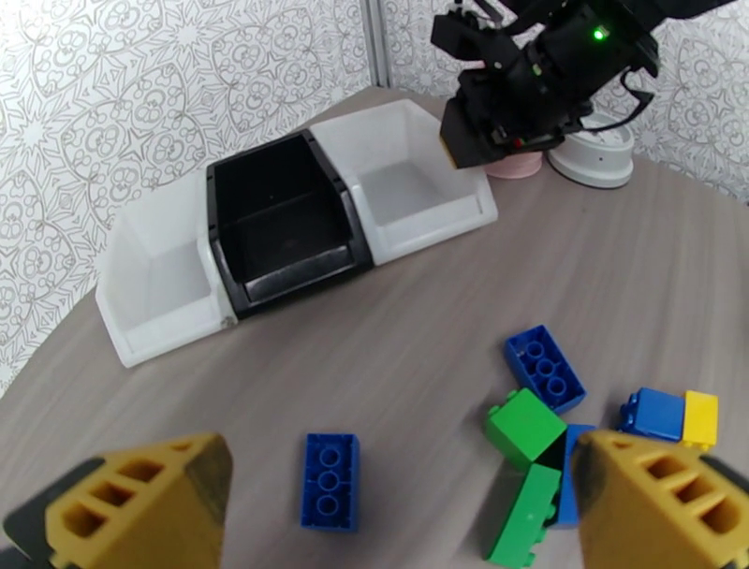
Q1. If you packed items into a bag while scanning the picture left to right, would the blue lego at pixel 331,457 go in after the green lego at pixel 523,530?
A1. no

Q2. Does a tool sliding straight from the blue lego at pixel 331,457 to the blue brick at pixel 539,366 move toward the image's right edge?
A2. yes

